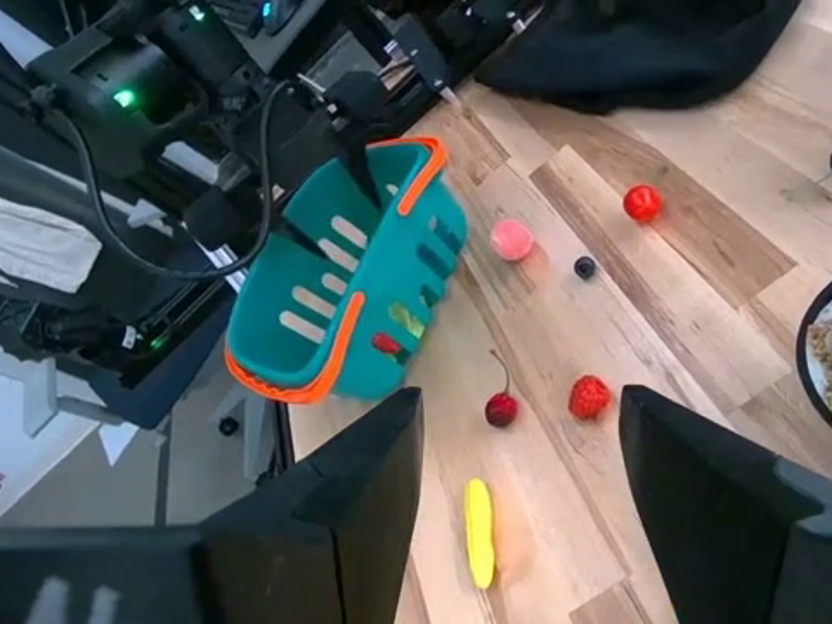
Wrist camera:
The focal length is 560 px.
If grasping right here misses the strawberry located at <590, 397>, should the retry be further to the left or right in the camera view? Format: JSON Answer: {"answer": "right"}
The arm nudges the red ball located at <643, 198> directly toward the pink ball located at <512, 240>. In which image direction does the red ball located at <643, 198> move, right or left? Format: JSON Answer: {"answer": "left"}
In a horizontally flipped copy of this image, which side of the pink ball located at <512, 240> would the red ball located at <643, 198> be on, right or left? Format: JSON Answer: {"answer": "left"}
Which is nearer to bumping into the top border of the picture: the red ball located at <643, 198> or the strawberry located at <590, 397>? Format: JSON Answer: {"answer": "the red ball"}
